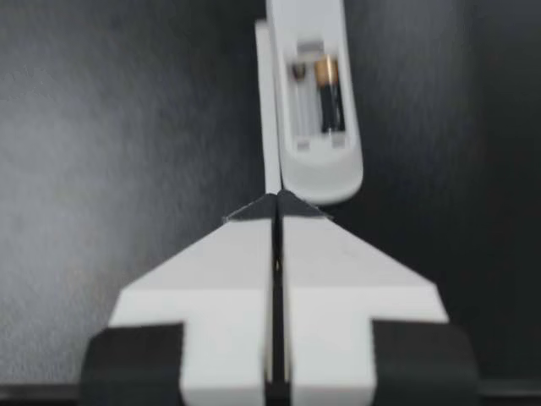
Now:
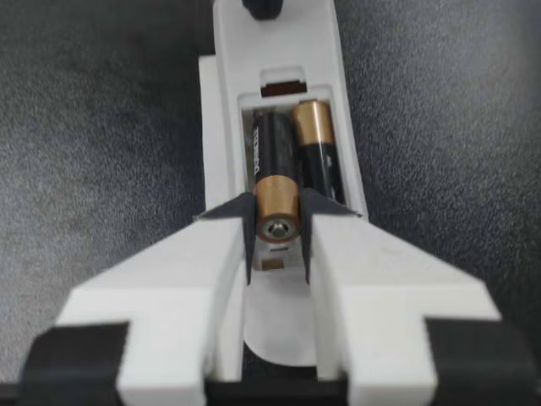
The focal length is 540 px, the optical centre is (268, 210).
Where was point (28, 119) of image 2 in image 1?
[151, 64]
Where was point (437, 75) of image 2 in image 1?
[405, 33]
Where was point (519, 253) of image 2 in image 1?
[447, 142]
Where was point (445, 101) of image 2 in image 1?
[410, 50]
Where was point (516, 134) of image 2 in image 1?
[452, 71]
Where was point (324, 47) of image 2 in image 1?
[334, 20]
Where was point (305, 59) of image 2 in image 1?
[323, 28]
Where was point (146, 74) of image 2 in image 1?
[222, 34]
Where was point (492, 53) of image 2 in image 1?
[441, 18]
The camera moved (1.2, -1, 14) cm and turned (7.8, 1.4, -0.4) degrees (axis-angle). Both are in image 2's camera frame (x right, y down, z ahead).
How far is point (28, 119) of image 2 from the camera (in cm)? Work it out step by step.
In image 1: (151, 64)
Lens distortion: small
With the camera's turn undone = (151, 64) rotated by (-7.8, -1.4, 0.4) degrees = (141, 139)
Shift in x = 141 − 28 = 113 px
Pixels from centre = 141 − 268 = -127 px
Depth = (focal length × move right − pixels from centre × move ahead) ÷ shift = (540 × 1.2 − (-127) × 14) ÷ 113 = (648 − (-1778)) ÷ 113 = 2426 ÷ 113 = 21.5 cm
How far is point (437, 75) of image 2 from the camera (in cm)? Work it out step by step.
In image 1: (405, 33)
Lens distortion: small
With the camera's turn undone = (405, 33) rotated by (-7.8, -1.4, 0.4) degrees = (388, 113)
Shift in x = 388 − 437 = -49 px
Pixels from centre = 388 − 268 = 120 px
Depth = (focal length × move right − pixels from centre × move ahead) ÷ shift = (540 × 1.2 − 120 × 14) ÷ (-49) = (648 − 1680) ÷ (-49) = -1032 ÷ (-49) = 21.1 cm
